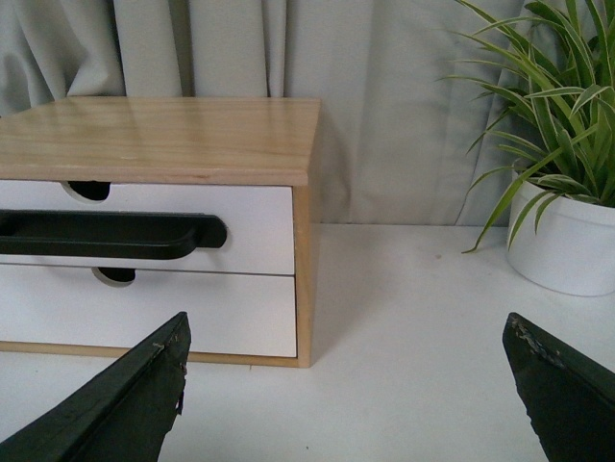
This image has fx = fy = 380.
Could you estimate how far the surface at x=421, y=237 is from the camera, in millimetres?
About 617 mm.
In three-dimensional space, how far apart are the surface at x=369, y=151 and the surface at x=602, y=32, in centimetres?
30.7 cm or so.
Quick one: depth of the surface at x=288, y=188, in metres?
I'd estimate 0.284 m.
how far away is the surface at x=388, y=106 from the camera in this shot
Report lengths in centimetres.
54.7 cm or so.
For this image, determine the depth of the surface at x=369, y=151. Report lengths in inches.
Estimated at 22.9 in.
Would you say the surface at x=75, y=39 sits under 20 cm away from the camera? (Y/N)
N
